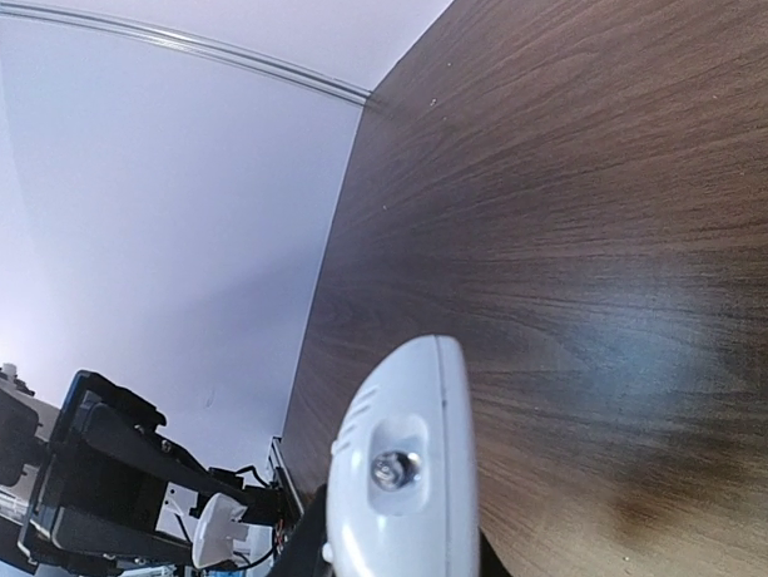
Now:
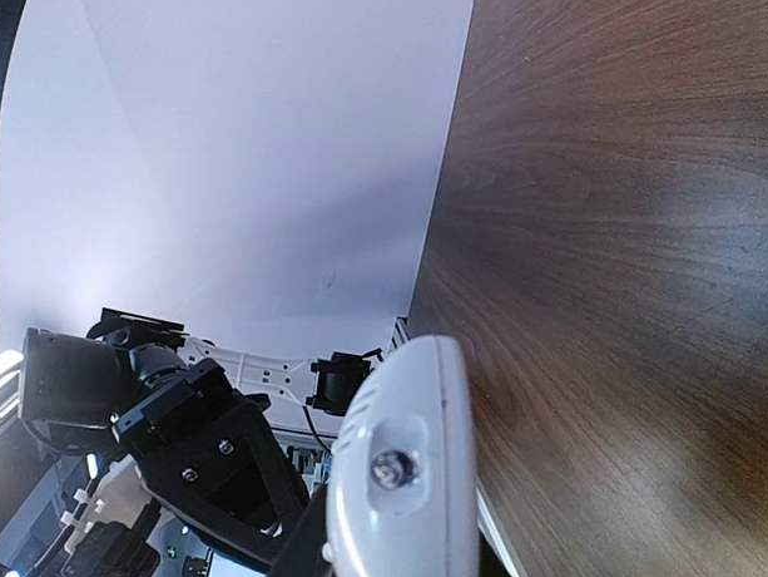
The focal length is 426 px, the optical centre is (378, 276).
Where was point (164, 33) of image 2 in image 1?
[74, 143]
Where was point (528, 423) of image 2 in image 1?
hidden
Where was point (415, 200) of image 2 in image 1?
[289, 328]
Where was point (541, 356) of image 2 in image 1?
hidden
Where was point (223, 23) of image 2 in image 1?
[128, 142]
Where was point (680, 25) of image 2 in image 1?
[495, 193]
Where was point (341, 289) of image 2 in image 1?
[219, 409]
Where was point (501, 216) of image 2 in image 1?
[354, 352]
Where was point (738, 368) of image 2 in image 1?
[518, 487]
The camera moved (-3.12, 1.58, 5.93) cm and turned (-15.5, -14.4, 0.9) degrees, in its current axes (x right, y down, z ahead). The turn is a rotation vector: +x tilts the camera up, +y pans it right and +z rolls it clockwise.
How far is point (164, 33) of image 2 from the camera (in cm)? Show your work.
In image 1: (74, 143)
Lens distortion: too large to triangulate
Depth by eye ≈ 64.4 cm
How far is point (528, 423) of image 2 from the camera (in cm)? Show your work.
In image 1: hidden, so can't triangulate
Depth by eye ≈ 30.1 cm
